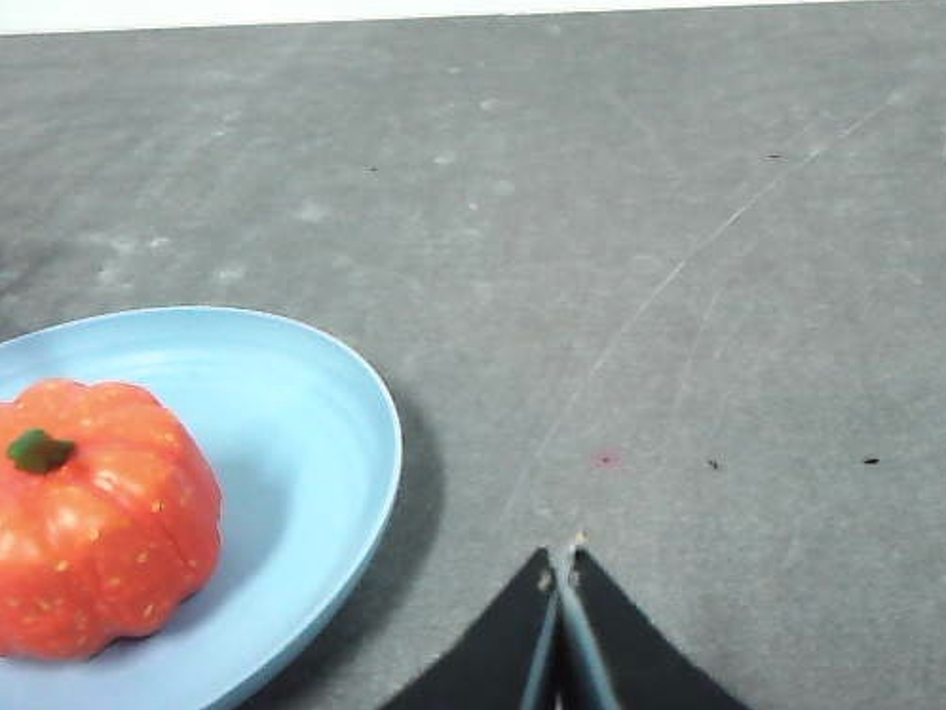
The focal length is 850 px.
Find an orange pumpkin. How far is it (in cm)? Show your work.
Location: (78, 492)
Edges: (79, 384), (79, 655)
Size in the image = 655 - 384 = 271 px
True size ≈ 7.5 cm
Distance = focal length · true size / size in the image = 850 · 7.5 / 271 = 23.5 cm
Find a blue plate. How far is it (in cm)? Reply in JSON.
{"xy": [289, 416], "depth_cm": 31.5}
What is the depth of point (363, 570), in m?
0.242
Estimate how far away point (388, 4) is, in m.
0.707
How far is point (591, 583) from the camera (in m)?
0.114
